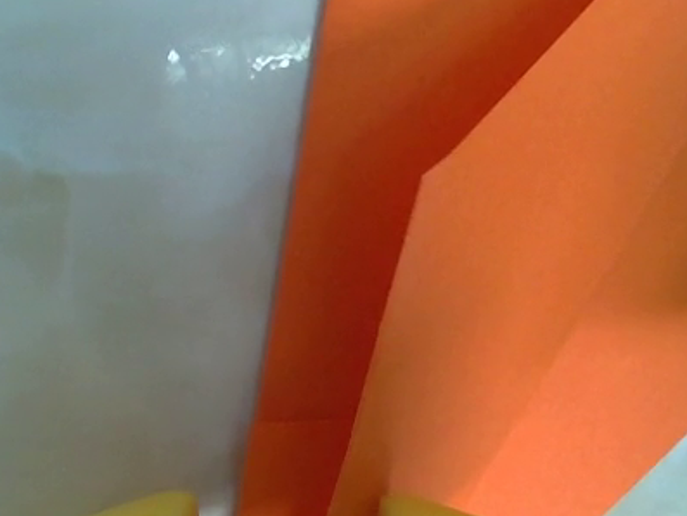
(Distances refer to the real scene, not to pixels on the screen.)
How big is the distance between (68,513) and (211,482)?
0.066 ft

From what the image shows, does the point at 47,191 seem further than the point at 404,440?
No

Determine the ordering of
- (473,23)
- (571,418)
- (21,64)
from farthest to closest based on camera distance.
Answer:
(571,418) → (473,23) → (21,64)

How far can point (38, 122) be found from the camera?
0.07 m

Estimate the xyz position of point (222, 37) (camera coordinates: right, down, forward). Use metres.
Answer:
(-0.014, -0.026, 0.080)

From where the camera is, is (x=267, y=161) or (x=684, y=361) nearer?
(x=267, y=161)

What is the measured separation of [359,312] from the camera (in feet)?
0.32

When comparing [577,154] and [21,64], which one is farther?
[577,154]

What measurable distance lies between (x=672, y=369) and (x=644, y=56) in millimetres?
58

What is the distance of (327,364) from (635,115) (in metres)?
0.06

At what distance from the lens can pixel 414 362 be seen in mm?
101

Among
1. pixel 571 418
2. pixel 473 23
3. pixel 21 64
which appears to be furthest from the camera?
pixel 571 418

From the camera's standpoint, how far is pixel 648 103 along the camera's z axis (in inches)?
4.29

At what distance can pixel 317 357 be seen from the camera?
0.10 m

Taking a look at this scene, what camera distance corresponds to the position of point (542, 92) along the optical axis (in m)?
0.10

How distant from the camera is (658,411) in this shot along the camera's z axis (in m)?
0.13

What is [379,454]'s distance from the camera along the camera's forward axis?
0.10 metres

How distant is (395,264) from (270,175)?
2.3cm

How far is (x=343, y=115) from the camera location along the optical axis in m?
0.09

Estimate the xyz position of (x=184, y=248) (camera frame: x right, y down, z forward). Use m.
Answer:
(-0.020, -0.001, 0.085)

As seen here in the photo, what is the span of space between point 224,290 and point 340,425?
0.03 metres

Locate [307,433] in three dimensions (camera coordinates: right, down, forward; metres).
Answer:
(-0.005, 0.026, 0.100)
